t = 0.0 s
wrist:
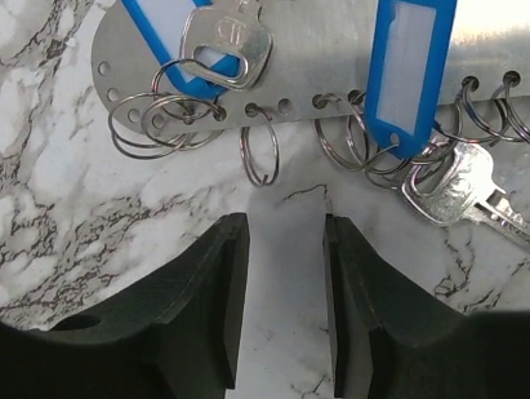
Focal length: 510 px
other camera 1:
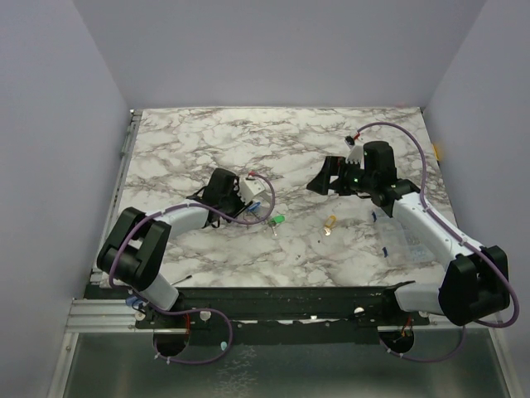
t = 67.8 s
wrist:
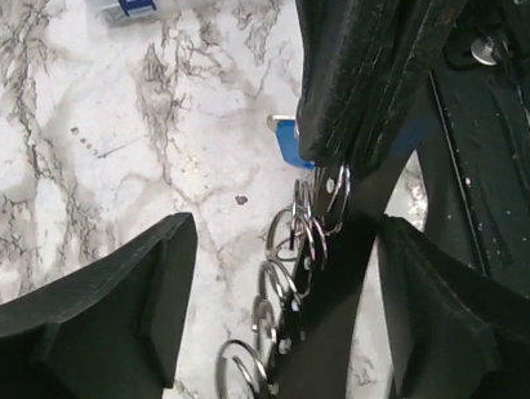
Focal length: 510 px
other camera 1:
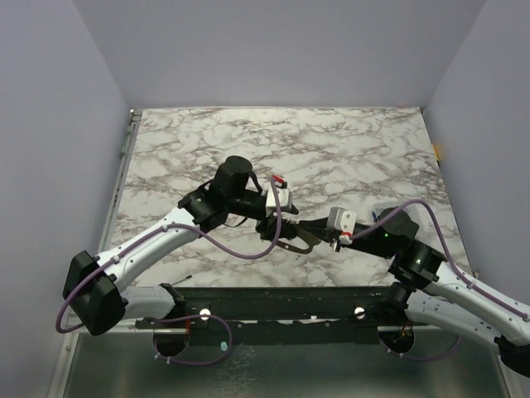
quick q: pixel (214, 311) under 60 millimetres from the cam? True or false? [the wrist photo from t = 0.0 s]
False
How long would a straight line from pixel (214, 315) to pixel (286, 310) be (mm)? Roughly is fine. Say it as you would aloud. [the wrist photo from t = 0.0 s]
Sixty-three millimetres
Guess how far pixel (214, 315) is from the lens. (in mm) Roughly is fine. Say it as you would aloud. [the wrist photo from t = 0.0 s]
One hundred seven millimetres
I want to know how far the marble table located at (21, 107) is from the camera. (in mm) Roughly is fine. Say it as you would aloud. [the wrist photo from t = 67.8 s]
Four hundred forty-four millimetres
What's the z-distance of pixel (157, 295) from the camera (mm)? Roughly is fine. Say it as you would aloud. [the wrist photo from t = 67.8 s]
One hundred twelve millimetres
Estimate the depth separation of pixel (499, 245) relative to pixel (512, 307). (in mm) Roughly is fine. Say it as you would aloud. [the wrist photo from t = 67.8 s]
Two hundred seventy-eight millimetres
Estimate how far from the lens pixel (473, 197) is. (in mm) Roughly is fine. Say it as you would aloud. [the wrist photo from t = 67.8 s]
Three hundred seventy millimetres
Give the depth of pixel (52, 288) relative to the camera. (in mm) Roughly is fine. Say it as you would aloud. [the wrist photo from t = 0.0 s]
One hundred ninety-four millimetres
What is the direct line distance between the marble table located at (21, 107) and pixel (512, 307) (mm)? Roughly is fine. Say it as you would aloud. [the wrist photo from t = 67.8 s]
Four hundred fifty-two millimetres
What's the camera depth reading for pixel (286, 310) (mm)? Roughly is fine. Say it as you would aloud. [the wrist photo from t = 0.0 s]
One hundred sixty-six millimetres
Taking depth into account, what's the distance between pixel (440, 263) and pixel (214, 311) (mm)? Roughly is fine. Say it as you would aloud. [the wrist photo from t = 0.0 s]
Seventy-three millimetres
